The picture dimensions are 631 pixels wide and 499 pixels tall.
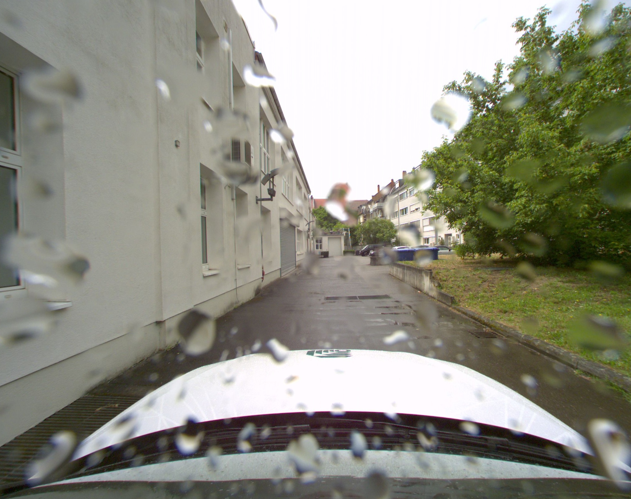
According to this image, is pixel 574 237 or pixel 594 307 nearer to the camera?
pixel 594 307

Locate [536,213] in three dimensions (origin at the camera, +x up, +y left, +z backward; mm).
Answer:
(875, -5417, -6448)

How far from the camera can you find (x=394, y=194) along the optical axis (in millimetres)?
58377

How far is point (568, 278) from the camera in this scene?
6.51 metres

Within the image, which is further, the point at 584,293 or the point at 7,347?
the point at 584,293

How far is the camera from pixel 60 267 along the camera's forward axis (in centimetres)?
285

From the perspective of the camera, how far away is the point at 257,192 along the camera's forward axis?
9932 mm

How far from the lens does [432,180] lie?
33.2ft

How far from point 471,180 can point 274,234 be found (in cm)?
878

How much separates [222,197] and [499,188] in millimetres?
8385

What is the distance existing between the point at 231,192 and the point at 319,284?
20.1 feet

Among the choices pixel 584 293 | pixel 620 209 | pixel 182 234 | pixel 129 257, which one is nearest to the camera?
pixel 129 257

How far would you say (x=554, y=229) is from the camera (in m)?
7.11

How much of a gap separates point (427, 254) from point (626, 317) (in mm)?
9877

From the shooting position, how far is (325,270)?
19.1m

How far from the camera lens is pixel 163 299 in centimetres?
416

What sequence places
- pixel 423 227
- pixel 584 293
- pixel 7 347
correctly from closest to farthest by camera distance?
pixel 7 347, pixel 584 293, pixel 423 227

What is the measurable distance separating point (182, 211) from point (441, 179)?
9.48 metres

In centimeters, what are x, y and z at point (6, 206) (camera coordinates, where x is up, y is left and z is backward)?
(44, 319, -291)

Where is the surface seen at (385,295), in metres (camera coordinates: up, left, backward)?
(-1.51, -2.34, -8.91)

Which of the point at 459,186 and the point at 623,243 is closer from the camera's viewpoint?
the point at 623,243

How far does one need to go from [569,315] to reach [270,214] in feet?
35.4

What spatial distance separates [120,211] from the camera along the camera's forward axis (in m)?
3.49
